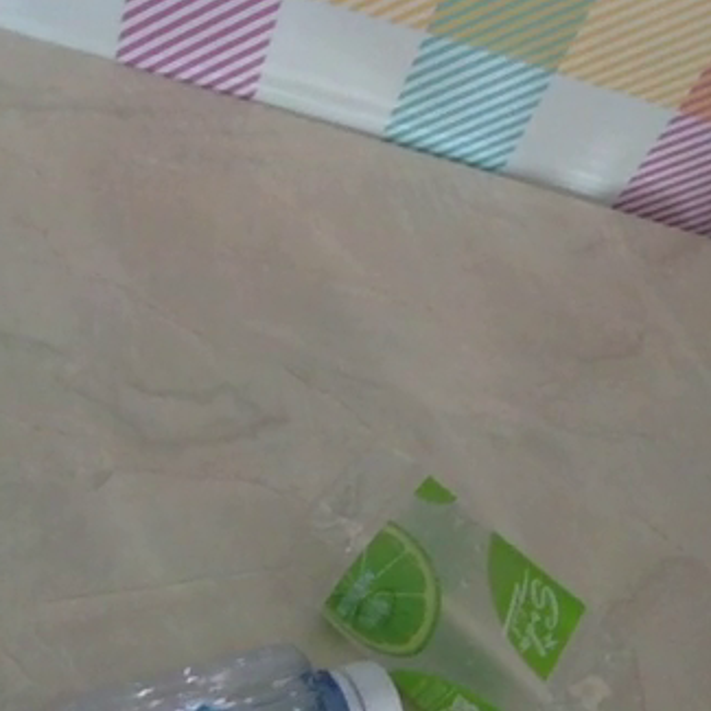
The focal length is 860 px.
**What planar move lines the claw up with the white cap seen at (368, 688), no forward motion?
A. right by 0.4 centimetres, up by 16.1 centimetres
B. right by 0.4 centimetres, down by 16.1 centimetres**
B. right by 0.4 centimetres, down by 16.1 centimetres

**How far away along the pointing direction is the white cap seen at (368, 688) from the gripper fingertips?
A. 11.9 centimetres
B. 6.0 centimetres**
A. 11.9 centimetres

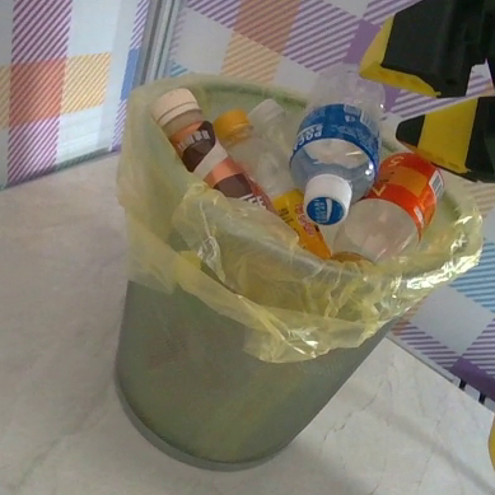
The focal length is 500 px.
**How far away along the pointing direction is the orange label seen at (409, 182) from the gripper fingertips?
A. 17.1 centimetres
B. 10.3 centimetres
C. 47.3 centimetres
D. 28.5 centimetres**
D. 28.5 centimetres

